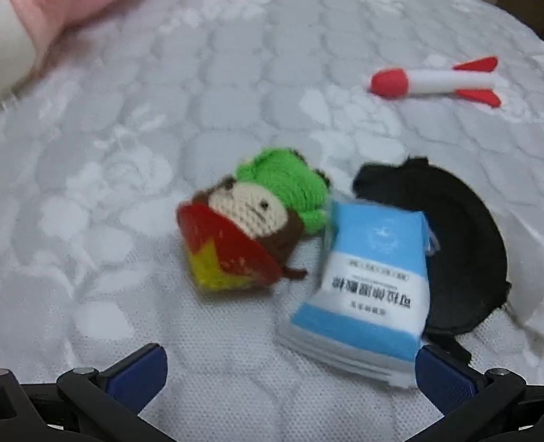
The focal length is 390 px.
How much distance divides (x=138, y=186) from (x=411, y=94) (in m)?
0.306

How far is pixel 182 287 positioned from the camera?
0.262 metres

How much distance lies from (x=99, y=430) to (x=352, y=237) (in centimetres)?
19.1

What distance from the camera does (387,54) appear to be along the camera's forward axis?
18.21 inches

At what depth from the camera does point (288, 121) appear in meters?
0.365

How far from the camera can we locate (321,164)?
0.334m

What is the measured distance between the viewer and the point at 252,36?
0.465 metres

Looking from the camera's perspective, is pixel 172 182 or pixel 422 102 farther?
pixel 422 102

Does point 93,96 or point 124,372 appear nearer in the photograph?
point 124,372

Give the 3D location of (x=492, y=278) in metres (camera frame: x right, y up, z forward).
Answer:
(0.144, -0.035, 0.226)

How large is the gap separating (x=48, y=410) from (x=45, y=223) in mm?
246

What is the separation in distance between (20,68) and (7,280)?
0.854ft

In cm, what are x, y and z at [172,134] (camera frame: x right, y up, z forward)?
(-9.2, 8.1, 34.9)

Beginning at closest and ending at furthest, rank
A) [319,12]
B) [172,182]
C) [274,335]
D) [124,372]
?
1. [124,372]
2. [274,335]
3. [172,182]
4. [319,12]

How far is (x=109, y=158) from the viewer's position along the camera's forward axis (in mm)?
328

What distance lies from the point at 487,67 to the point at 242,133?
313 mm

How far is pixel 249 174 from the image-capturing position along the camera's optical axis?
0.926ft

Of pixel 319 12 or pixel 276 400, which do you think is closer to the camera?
pixel 276 400

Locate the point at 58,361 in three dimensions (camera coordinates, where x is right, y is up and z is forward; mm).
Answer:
(-144, -90, 222)

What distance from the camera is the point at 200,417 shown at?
21.1cm

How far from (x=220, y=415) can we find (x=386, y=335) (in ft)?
0.359

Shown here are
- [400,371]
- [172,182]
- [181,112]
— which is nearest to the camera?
[400,371]

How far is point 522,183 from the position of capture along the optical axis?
0.347 m
